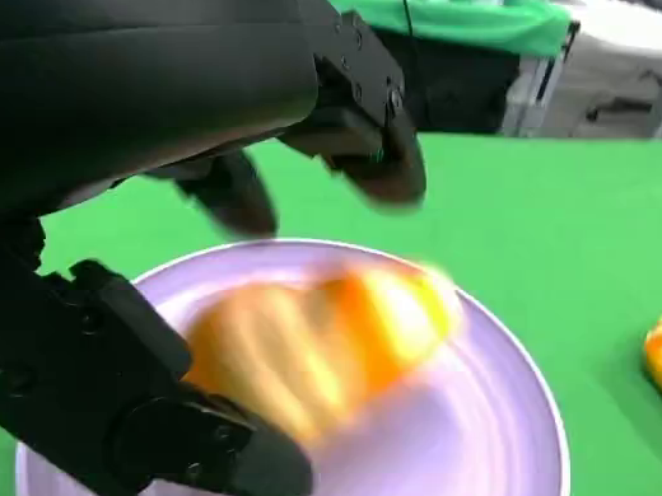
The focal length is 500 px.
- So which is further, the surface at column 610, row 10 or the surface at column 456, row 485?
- the surface at column 610, row 10
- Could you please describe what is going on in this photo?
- A black robotic hand is reaching over a pale purple plate that holds a blurry orange and yellow object. The plate sits on a bright green surface, and part of another orange item is visible at the right edge. Some dark and green items can be seen in the background.
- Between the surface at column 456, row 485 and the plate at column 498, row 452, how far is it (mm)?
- approximately 23 mm
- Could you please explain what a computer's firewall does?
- A firewall monitors network traffic and blocks connections that its rules don't allow.
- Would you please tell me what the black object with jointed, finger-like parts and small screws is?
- A robotic hand
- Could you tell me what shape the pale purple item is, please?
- Round
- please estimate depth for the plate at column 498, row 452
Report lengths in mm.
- approximately 197 mm
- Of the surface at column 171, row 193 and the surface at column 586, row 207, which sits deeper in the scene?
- the surface at column 586, row 207
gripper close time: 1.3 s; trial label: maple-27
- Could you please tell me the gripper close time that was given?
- The gripper close time is 1.3 s.
